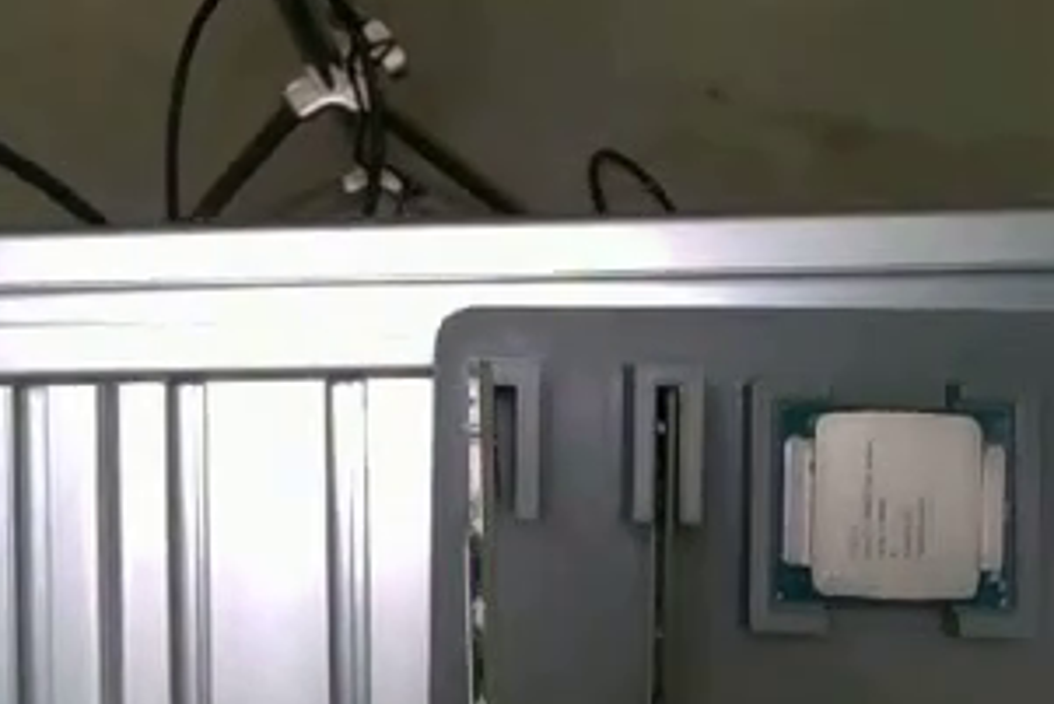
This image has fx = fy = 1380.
Prompt: depth of the square processor socket at (894, 492)
(Unit: centimeters)
Response: I'd say 31.0cm.

Prompt: How much is the width of the square processor socket at (894, 492)? (Unit: centimeters)
Response: My estimate is 5.0cm.

